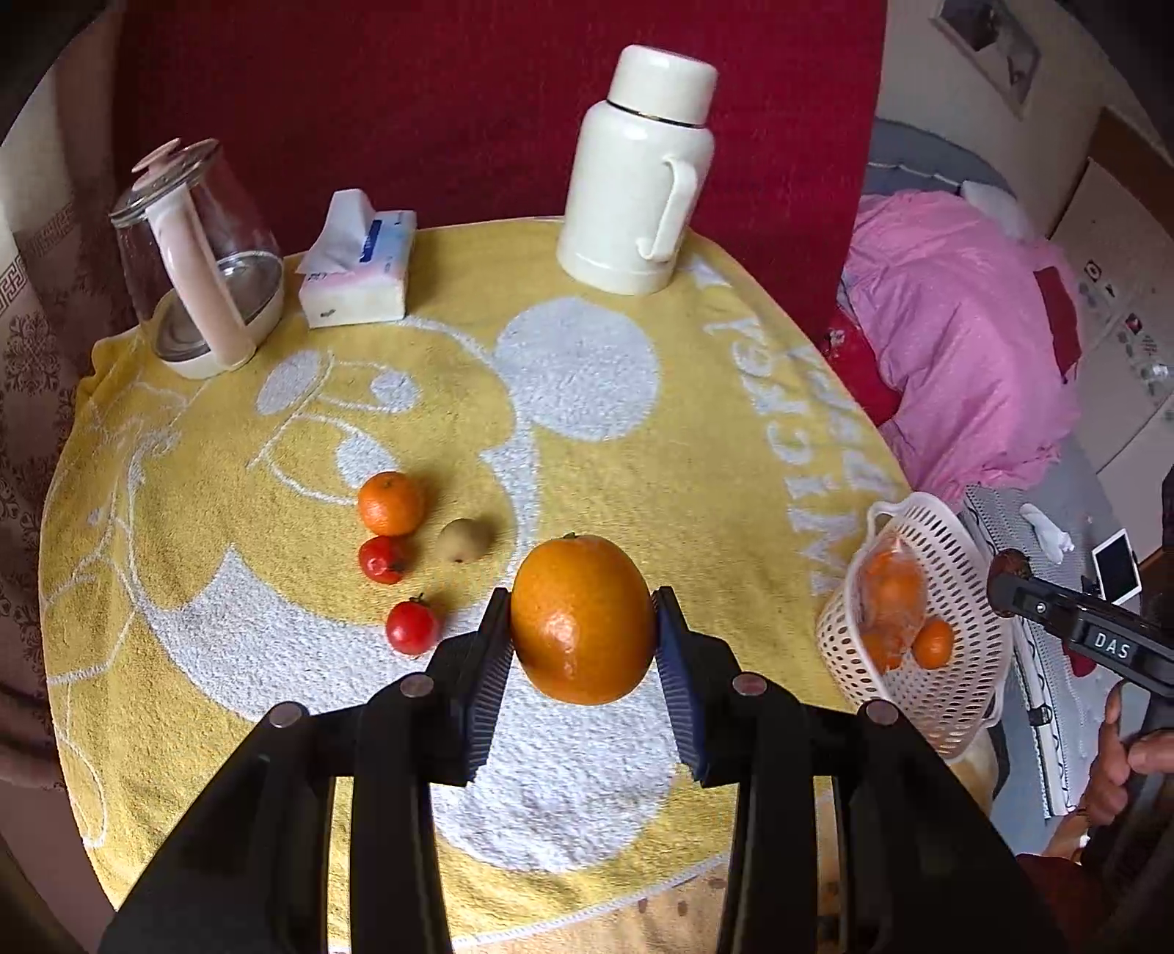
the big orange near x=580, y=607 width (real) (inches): 1.4
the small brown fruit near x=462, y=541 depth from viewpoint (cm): 24.7
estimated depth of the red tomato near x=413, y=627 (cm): 21.8
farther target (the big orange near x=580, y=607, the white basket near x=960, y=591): white basket
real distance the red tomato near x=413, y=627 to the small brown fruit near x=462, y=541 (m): 0.056
